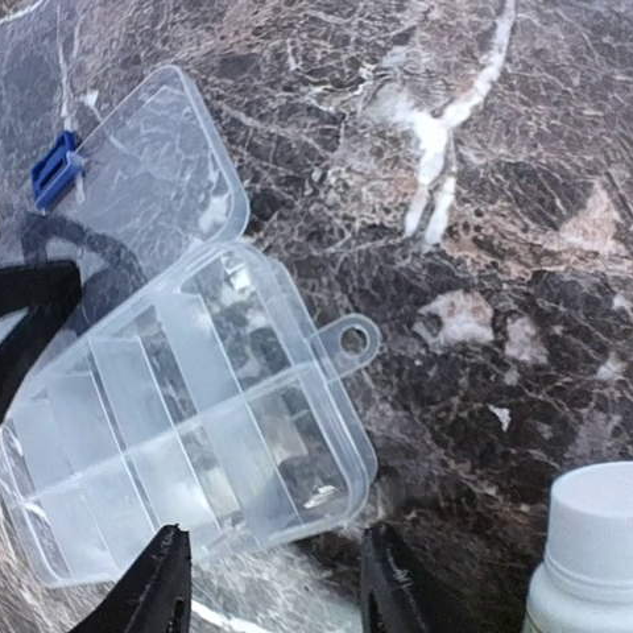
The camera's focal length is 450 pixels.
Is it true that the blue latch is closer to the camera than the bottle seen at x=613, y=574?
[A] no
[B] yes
[A]
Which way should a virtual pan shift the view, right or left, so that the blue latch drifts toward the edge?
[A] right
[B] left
[A]
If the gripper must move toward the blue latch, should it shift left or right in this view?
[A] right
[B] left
[B]
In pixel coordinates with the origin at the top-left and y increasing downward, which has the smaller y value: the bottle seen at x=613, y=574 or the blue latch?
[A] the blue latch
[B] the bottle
[A]
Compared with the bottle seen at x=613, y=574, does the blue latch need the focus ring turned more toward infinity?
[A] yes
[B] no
[A]
